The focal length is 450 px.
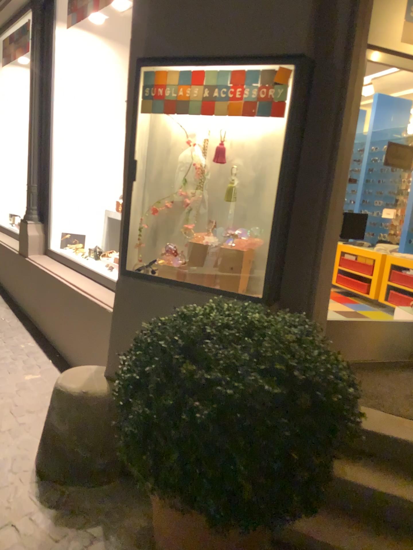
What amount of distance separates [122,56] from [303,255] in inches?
120

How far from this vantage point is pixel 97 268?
11.1 ft

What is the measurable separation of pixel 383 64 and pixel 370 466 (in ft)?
7.80

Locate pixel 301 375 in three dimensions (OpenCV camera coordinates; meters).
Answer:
(0.27, 0.31, 1.30)

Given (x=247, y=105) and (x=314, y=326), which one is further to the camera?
(x=314, y=326)

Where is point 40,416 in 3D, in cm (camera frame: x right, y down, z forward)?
(-90, 81, 248)

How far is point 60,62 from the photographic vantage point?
3.71m

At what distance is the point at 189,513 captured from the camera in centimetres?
135

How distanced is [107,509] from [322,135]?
5.89ft

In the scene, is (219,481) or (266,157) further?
(266,157)

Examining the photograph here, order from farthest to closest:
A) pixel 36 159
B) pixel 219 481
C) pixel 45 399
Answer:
pixel 36 159
pixel 45 399
pixel 219 481

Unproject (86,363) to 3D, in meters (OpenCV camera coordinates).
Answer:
(-0.77, 0.61, 2.93)

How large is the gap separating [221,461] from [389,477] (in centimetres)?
129

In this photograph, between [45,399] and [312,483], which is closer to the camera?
[312,483]

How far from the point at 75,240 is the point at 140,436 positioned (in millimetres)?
3138

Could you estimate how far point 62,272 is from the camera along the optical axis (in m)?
3.38

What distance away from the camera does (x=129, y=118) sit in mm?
2062

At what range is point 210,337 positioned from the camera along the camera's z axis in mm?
1372

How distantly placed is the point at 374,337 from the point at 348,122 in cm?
175

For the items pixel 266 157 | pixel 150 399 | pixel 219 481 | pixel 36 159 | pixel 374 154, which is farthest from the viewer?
pixel 36 159

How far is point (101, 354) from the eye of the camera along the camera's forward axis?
2818 millimetres

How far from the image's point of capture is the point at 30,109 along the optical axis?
3.96m

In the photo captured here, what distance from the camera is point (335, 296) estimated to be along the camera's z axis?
345cm
